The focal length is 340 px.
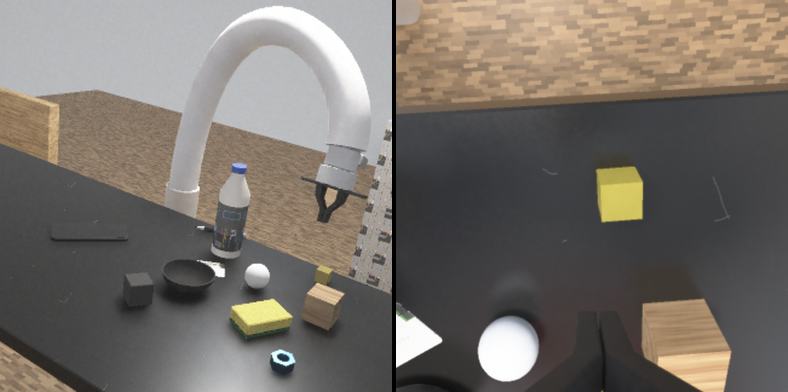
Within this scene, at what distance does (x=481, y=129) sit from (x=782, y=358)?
338 millimetres

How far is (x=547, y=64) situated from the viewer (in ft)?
3.420

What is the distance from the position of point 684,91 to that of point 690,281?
14.9 cm

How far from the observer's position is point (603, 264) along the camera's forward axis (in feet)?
0.886

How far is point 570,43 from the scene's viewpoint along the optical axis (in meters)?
1.023

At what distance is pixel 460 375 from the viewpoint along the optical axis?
0.315 m

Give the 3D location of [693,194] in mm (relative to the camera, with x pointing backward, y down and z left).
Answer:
(-248, -1, -72)

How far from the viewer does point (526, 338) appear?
0.258 meters

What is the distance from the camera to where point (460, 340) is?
29.5 cm

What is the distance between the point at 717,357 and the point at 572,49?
3.184 feet

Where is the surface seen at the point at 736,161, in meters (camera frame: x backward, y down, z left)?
(-0.240, -0.024, -0.098)

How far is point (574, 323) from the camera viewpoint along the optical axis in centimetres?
29.6

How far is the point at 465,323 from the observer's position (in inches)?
11.27

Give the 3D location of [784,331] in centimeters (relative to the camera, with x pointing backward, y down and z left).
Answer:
(-31.8, 12.0, -17.1)

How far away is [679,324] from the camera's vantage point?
271 mm
